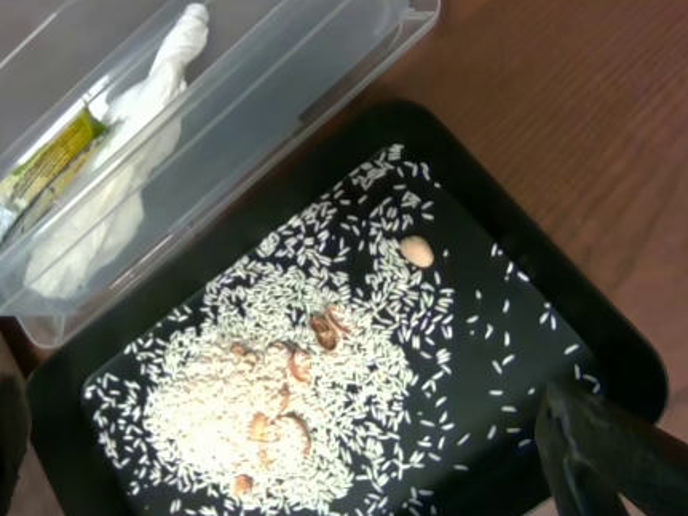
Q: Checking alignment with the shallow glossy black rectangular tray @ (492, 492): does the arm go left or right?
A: right
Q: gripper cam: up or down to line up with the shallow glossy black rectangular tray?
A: down
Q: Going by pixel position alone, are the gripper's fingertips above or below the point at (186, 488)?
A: above
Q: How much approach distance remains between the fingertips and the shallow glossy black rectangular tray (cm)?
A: 10.0 cm
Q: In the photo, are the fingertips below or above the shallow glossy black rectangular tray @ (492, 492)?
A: above
